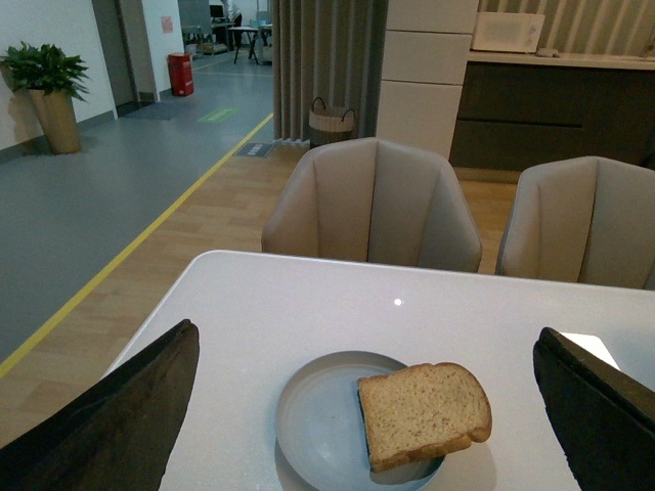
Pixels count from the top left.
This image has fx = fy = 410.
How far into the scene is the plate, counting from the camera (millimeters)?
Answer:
Roughly 478mm
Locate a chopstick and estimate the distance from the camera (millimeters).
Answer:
Chopstick not found
